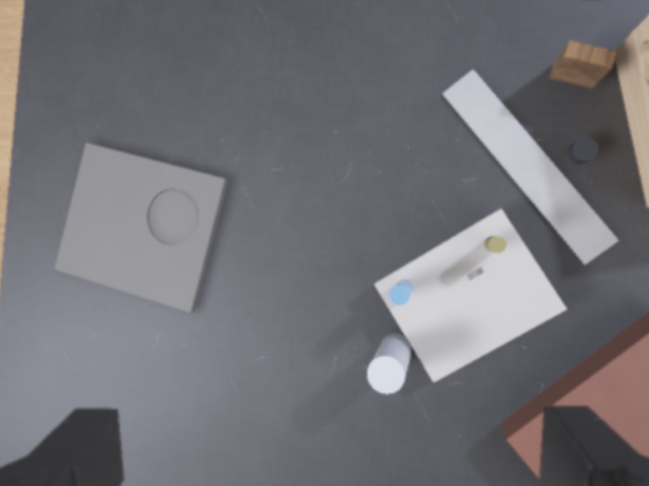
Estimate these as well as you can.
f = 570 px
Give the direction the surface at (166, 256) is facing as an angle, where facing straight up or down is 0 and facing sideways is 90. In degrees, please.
0
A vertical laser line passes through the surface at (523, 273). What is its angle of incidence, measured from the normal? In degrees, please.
0
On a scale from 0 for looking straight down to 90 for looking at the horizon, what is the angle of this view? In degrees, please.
12
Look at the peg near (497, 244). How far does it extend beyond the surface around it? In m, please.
0.042
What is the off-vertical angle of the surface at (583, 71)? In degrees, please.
0
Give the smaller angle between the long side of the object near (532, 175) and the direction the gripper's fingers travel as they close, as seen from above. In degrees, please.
53
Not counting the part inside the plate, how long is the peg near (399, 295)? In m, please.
0.056
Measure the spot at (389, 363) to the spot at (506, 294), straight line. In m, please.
0.108
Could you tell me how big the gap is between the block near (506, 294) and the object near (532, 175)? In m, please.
0.025
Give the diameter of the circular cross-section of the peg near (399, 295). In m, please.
0.014
